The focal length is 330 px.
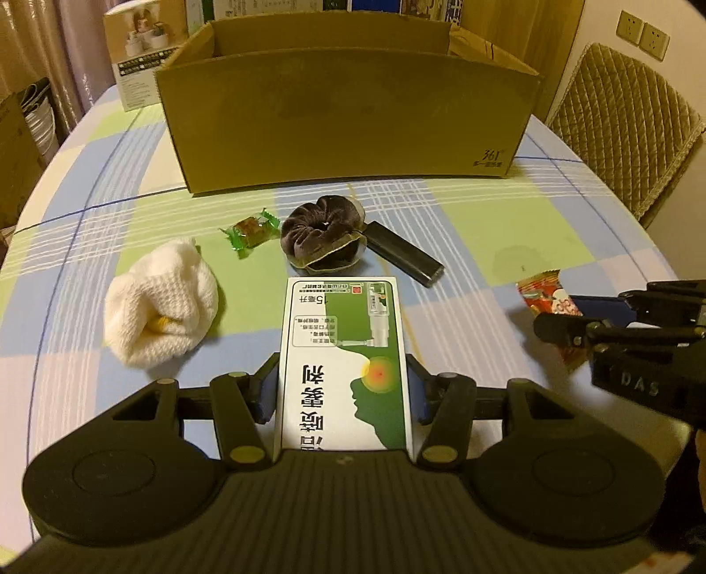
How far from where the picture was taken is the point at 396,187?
1.001 feet

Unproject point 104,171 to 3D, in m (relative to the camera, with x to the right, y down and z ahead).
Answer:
(-0.299, -0.136, 0.313)

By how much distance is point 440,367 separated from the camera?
0.653 feet

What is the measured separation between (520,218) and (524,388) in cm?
25.9

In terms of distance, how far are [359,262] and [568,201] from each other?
11.09 inches

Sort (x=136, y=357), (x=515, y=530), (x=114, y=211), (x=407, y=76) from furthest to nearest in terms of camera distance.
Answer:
(x=114, y=211) → (x=407, y=76) → (x=136, y=357) → (x=515, y=530)

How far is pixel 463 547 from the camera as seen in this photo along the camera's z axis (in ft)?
0.117

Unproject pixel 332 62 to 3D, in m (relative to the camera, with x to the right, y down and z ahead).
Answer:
(-0.009, -0.161, 0.204)

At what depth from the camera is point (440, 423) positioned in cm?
7.3

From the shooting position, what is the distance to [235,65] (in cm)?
19.2

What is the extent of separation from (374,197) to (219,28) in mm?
309

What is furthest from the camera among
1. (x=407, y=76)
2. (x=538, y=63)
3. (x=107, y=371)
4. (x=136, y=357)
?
(x=538, y=63)

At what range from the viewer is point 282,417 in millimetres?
120

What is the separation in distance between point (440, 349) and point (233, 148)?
0.748ft

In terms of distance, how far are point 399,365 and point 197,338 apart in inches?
5.13

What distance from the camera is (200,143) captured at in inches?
9.53

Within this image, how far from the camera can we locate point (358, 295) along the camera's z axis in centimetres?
15.5

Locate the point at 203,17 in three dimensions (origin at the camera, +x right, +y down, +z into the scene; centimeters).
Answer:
(-19.4, -36.0, 31.1)

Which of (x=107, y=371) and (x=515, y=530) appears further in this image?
(x=107, y=371)

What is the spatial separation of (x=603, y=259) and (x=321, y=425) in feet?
1.079

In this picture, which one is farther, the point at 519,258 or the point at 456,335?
the point at 519,258

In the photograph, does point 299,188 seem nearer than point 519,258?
No

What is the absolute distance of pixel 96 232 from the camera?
255 mm
